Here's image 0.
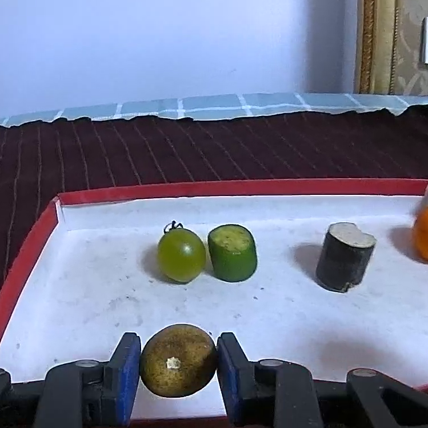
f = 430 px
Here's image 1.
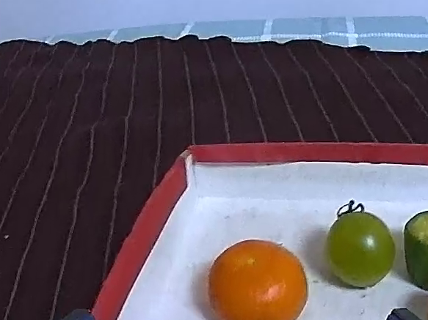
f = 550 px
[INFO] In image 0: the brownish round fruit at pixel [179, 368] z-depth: 13 cm
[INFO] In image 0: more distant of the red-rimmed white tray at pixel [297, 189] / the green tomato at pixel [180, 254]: the red-rimmed white tray
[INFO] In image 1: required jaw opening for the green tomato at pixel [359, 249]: 3 cm
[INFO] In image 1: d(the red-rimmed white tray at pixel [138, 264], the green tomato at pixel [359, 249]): 10 cm
